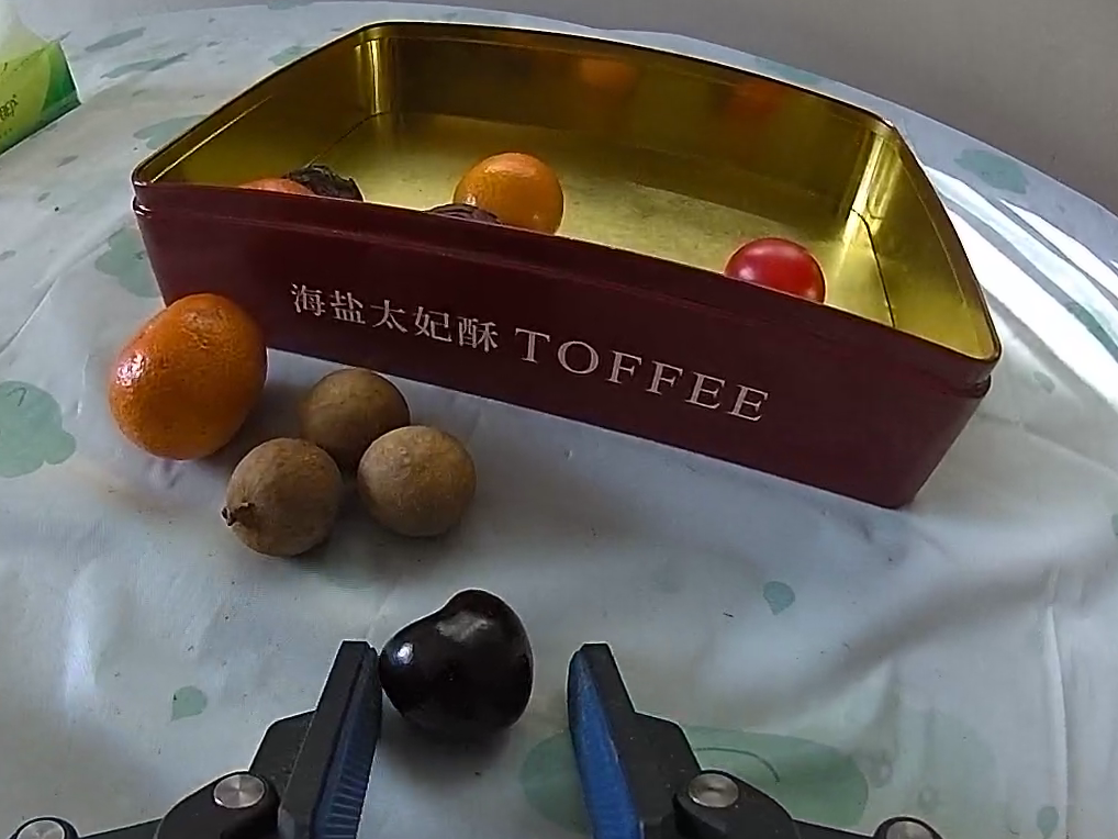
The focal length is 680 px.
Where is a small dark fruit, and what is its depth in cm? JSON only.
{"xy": [458, 664], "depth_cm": 11.0}
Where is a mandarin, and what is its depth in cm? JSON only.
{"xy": [187, 377], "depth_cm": 13.9}
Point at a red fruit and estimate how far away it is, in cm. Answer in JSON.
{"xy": [776, 269], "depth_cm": 17.6}
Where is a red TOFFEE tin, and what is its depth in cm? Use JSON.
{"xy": [588, 360], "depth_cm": 15.4}
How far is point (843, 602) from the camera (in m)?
0.138
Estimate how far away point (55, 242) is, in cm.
23.3
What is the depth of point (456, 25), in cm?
25.0
